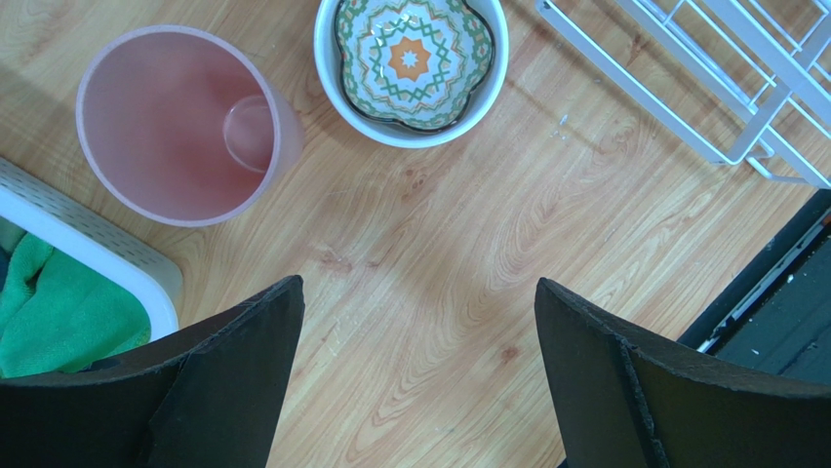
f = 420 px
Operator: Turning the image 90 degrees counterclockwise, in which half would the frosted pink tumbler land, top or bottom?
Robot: bottom
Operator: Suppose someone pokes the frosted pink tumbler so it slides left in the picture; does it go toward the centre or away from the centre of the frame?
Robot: away from the centre
